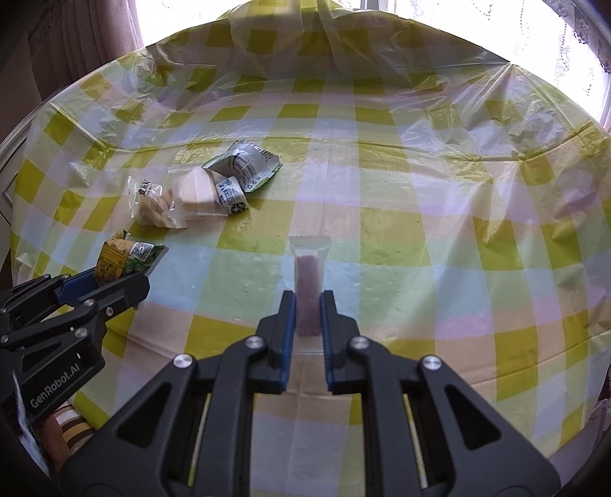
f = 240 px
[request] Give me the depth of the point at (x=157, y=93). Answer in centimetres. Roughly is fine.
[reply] 34
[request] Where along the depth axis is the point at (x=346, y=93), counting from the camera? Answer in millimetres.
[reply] 354
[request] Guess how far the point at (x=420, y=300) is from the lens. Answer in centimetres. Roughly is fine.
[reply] 15
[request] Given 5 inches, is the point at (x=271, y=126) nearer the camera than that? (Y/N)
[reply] N
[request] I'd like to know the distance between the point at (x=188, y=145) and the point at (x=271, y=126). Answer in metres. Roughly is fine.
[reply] 0.12
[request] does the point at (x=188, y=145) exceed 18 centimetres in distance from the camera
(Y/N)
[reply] Y
